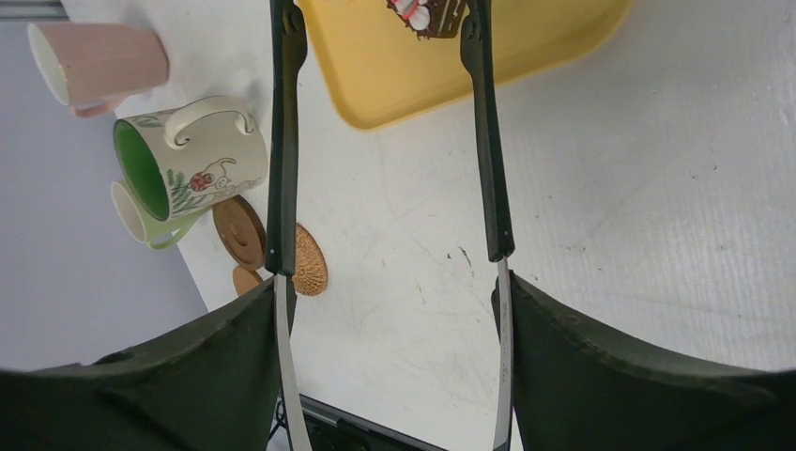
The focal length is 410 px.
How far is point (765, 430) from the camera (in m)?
0.043
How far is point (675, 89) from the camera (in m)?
0.196
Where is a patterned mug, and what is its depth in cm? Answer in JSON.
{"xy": [191, 152], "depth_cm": 37.4}
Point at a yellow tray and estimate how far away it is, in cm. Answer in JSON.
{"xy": [396, 75], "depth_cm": 29.2}
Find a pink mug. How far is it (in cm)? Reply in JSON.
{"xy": [100, 60], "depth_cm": 43.4}
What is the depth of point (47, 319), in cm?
63.4
